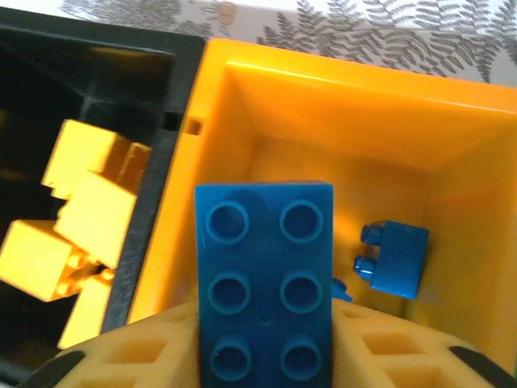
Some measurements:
Query: With x increasing rightward, is the step dx from the image centre to the yellow-orange bin at [347, 113] positive? Format: JSON
Result: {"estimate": "yes"}
Query: After mirroring the image top-to-bottom, is the yellow-orange bin at [347, 113] on the left or right side? Format: JSON
Result: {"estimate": "right"}
